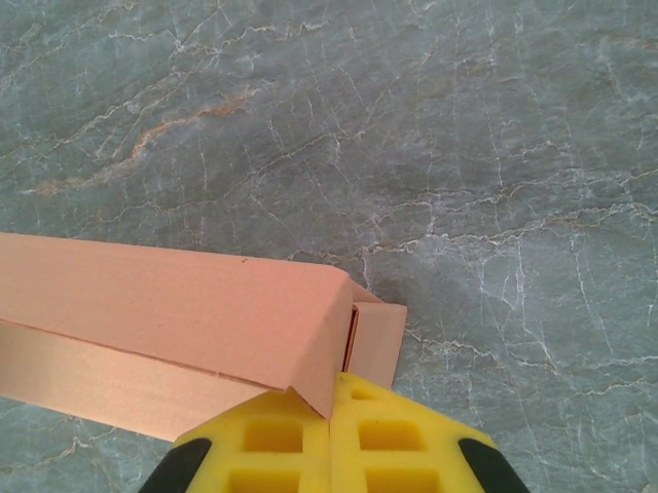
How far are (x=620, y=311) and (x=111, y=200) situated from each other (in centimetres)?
27.6

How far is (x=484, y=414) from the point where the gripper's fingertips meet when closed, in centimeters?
11.4

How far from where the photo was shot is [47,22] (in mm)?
281

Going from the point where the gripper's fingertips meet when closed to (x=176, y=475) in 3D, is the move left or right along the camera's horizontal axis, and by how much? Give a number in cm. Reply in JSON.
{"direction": "left", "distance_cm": 2.2}

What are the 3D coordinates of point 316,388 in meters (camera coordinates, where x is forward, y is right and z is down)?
(0.080, -0.003, 0.029)

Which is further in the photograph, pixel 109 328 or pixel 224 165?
pixel 224 165

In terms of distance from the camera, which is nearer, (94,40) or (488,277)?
(488,277)

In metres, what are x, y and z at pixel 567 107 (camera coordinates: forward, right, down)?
(0.179, 0.105, -0.061)

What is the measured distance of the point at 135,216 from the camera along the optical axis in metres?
0.24

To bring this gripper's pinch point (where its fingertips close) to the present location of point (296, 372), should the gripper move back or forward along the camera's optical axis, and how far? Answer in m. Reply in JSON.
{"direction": "back", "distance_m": 0.025}

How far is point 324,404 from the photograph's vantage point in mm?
75

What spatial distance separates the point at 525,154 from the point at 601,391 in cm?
10.6

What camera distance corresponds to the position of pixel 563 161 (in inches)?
6.99

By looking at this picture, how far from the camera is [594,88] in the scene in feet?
0.58

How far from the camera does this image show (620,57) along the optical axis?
0.17 meters

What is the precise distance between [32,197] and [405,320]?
259 mm

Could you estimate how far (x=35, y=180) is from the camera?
0.27 m

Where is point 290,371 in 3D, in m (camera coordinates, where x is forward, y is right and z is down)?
(0.067, -0.007, 0.021)

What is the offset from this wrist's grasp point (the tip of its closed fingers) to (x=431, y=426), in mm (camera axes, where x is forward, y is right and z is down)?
(-26, 16, -4)

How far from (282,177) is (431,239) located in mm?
85

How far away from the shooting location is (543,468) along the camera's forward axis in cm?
16.8

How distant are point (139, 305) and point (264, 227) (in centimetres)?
13.6

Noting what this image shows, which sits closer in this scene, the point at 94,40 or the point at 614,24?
the point at 614,24

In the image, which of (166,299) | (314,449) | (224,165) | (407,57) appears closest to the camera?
(314,449)

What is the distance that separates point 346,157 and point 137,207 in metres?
0.13

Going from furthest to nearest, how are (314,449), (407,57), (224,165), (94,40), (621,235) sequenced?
(94,40), (224,165), (407,57), (621,235), (314,449)

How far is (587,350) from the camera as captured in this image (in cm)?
16.8
